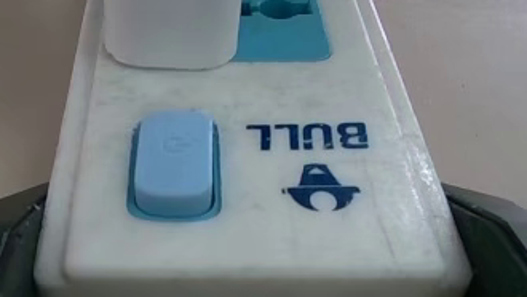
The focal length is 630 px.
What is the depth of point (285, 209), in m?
0.087
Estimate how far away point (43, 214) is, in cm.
9.0
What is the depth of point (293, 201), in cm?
8.8
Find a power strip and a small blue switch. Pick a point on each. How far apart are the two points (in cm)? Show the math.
Power strip: pixel (297, 237), depth ≈ 8.4 cm
Small blue switch: pixel (173, 147), depth ≈ 9.0 cm
Difference in the image plane ≈ 2.1 cm
Depth difference = 9.0 − 8.4 = 0.6 cm
Distance = √(difference in the image plane² + depth difference²) = √(2.1² + 0.6²) = 2.2 cm
